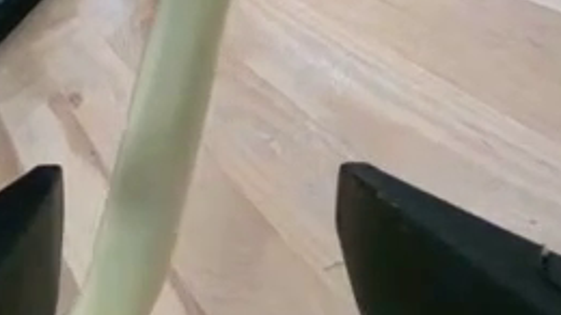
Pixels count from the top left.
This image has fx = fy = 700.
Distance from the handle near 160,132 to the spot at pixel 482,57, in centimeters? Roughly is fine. 23 cm
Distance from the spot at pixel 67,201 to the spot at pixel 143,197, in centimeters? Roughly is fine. 30 cm
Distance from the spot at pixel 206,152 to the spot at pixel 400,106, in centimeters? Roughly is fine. 10 cm
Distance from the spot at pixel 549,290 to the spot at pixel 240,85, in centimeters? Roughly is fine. 31 cm
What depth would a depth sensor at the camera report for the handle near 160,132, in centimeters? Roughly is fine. 11 cm
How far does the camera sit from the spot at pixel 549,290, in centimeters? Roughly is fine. 7 cm
